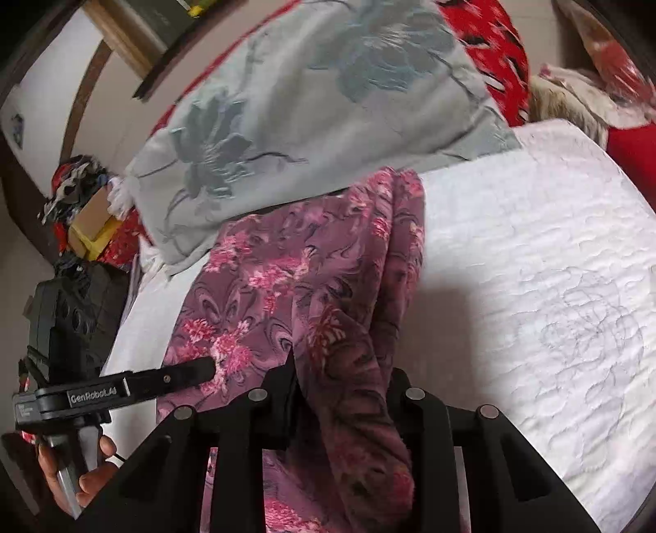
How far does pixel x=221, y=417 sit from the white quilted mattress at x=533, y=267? approximately 19.3 centimetres
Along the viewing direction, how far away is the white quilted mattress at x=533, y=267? approximately 13.2 centimetres
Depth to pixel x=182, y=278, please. approximately 41.0 centimetres
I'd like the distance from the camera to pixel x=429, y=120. approximately 21.6 centimetres
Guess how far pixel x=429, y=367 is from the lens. approximately 13.7 centimetres
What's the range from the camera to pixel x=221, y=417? approximately 6.7 centimetres
